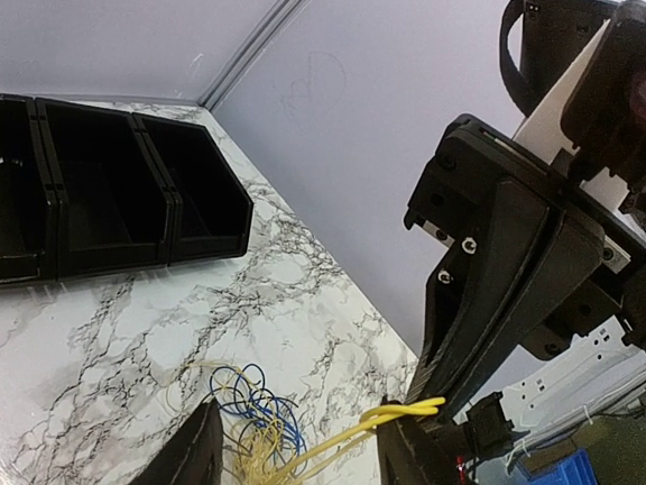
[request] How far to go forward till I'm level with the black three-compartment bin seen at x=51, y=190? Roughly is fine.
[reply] 18 cm
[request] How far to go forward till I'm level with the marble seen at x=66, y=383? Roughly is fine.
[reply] 10 cm
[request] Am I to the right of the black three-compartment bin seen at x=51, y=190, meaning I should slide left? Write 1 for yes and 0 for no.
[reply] 1
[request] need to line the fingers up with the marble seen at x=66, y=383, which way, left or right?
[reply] left
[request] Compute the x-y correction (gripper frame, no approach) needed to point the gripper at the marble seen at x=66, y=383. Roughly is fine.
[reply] 18 cm to the left / 13 cm down
